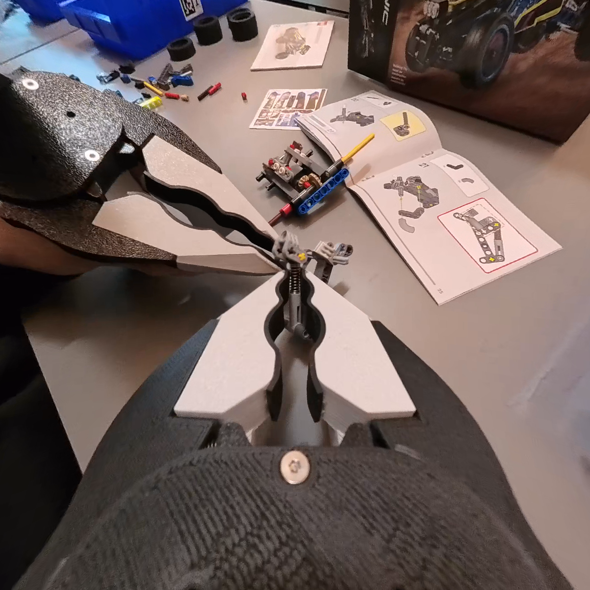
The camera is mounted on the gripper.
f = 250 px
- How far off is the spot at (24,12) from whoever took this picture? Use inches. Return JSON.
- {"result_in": 25.3}
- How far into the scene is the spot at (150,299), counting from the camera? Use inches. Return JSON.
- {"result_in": 8.0}
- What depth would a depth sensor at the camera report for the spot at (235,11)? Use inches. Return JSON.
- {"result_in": 16.3}
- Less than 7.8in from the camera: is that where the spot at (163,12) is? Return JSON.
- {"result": false}
